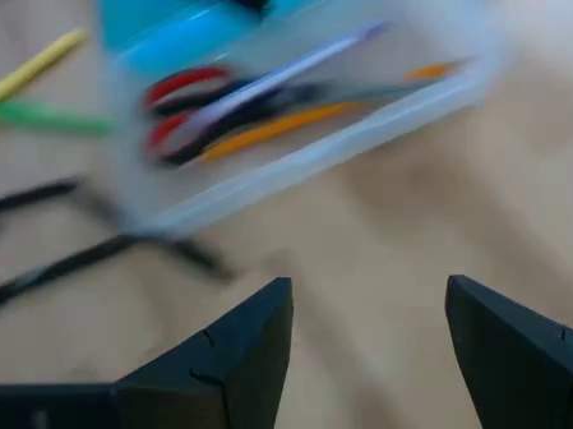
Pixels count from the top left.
Operator: Hey, the gripper's getting a bit close to the green pen located at (12, 112) — which way should it scoot sideways to line up?
Robot: left
Operator: Moving right, would the gripper be retreating from the yellow pencil located at (8, 84)?
Robot: yes
Operator: Moving 40 centimetres along the pointing direction, do the gripper's fingertips undershoot the yellow pencil located at (8, 84)?
Robot: no
